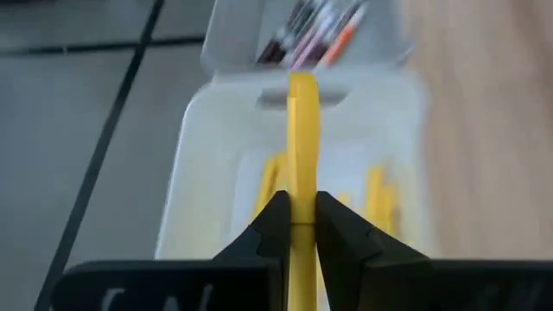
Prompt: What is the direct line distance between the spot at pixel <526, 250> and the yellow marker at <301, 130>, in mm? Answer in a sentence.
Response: Taking depth into account, the spot at pixel <526, 250> and the yellow marker at <301, 130> are 175 millimeters apart.

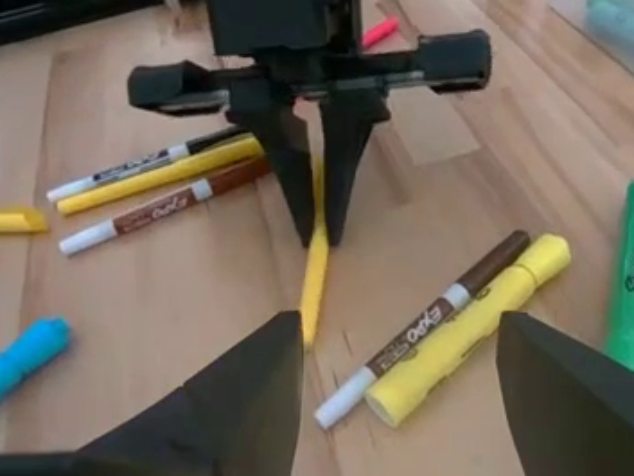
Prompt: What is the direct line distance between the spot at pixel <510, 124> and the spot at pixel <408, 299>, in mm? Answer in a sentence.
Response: Taking depth into account, the spot at pixel <510, 124> and the spot at pixel <408, 299> are 142 millimeters apart.

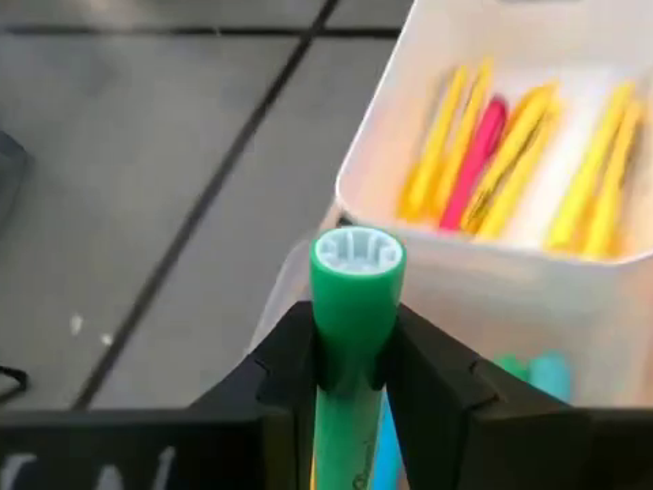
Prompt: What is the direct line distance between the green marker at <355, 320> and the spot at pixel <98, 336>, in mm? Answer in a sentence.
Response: Taking depth into account, the green marker at <355, 320> and the spot at pixel <98, 336> are 1574 millimeters apart.

